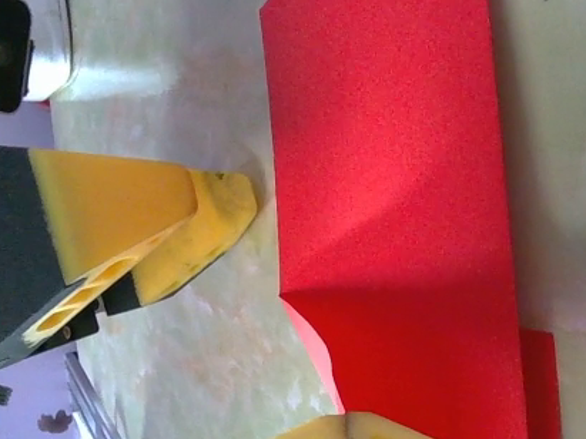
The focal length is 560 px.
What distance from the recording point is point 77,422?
69.9 centimetres

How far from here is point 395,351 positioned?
144 mm

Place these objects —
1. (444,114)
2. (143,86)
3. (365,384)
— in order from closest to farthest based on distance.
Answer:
(444,114), (365,384), (143,86)

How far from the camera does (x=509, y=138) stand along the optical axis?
0.364 ft

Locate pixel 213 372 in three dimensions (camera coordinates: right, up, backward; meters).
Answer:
(-0.039, -0.076, -0.277)

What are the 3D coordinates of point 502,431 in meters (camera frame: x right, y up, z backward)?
(0.046, -0.046, -0.117)

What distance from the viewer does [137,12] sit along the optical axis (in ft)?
1.007

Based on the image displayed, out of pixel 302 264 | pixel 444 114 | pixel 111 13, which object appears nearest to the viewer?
pixel 444 114

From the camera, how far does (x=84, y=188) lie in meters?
0.144

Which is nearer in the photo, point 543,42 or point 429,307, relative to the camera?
point 543,42

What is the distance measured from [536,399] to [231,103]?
156mm

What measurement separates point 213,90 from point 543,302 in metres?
0.167

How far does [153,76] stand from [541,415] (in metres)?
0.253

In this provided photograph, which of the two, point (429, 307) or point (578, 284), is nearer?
point (578, 284)

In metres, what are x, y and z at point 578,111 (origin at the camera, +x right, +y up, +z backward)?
(0.052, 0.020, -0.097)

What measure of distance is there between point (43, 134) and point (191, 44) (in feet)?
1.518

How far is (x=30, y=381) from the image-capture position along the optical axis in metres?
0.703

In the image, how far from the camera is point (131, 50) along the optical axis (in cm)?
32.4

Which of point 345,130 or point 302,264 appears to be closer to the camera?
point 345,130

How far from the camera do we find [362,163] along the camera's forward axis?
5.87 inches

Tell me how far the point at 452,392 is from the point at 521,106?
67mm

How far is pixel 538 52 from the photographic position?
0.337ft

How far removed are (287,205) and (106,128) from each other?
0.254 m
